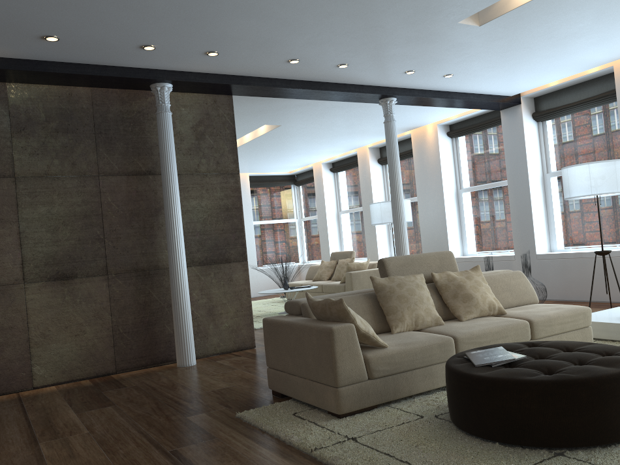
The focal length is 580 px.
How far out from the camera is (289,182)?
1491cm

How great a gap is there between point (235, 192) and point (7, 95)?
243 cm

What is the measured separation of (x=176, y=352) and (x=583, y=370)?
13.6ft

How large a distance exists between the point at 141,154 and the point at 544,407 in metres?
4.73

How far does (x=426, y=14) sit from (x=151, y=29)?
7.64ft

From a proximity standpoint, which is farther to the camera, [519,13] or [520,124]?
[520,124]

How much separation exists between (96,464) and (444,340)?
91.2 inches

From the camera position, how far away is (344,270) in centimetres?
1099

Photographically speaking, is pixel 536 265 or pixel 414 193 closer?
pixel 536 265

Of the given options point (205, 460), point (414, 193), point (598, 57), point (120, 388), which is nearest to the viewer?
point (205, 460)

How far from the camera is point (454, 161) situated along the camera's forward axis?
1018 cm

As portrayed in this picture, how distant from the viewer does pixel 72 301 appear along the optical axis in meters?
5.66

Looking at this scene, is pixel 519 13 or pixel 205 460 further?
pixel 519 13

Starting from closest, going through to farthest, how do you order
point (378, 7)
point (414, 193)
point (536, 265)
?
1. point (378, 7)
2. point (536, 265)
3. point (414, 193)

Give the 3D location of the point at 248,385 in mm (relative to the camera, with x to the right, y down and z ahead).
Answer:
(-504, 1261, 4771)

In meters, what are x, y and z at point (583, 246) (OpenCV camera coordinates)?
(3.84, 0.20, 8.08)

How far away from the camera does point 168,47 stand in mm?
5245

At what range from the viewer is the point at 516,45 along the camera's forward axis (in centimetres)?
610

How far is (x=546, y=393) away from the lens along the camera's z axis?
107 inches

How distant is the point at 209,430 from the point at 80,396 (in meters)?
1.87

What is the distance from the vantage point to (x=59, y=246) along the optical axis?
5.64 meters

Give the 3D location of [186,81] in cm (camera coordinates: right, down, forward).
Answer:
(-126, -155, 594)

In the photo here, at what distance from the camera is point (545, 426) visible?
272cm
